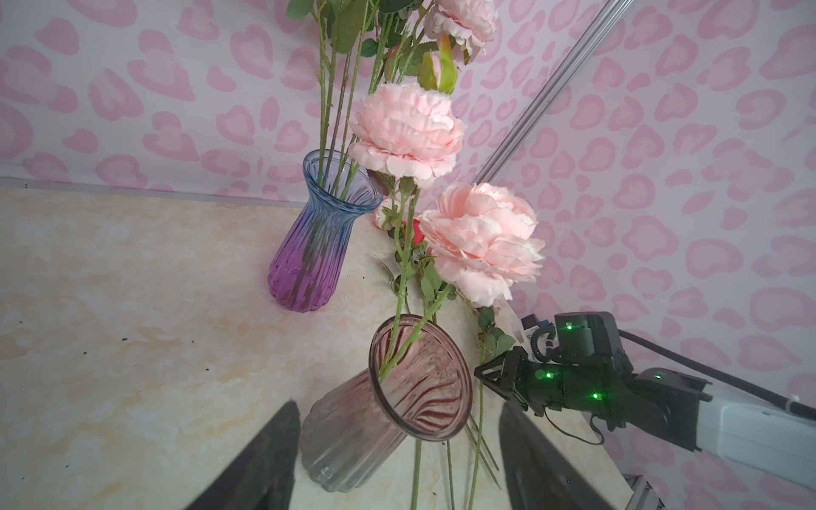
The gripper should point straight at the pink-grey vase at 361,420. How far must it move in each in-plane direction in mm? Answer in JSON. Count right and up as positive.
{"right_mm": -30, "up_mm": -153}
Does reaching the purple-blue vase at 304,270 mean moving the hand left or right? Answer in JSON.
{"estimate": "left"}
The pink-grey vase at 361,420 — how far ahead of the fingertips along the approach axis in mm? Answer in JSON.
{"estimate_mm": 107}
